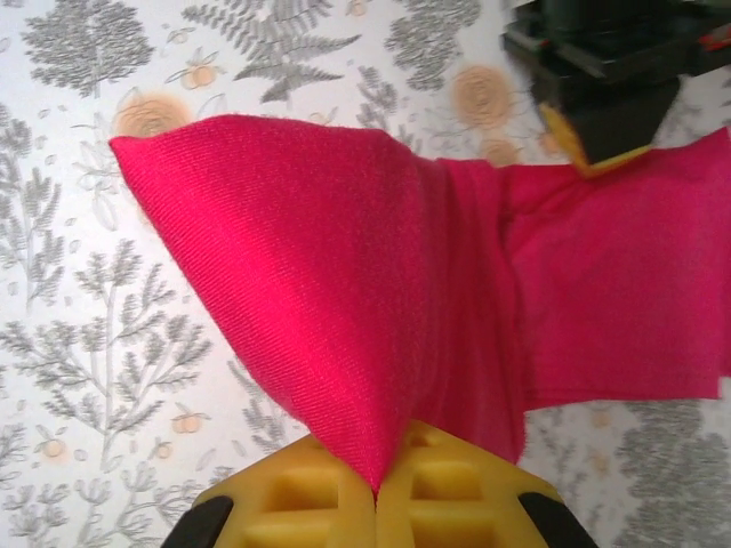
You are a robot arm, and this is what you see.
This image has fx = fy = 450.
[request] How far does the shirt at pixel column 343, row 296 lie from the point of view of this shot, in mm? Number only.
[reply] 74
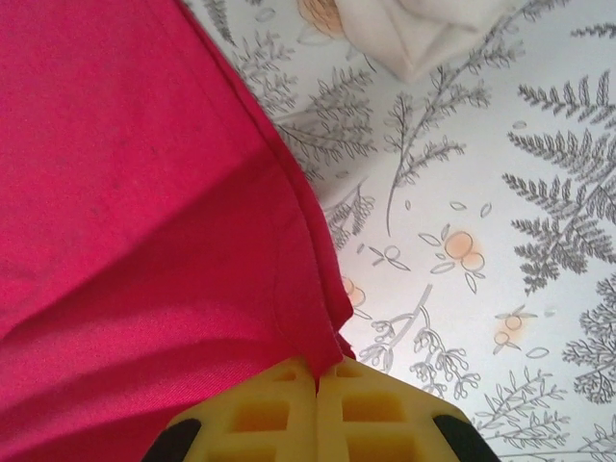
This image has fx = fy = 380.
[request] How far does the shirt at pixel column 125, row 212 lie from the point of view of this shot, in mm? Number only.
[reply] 199
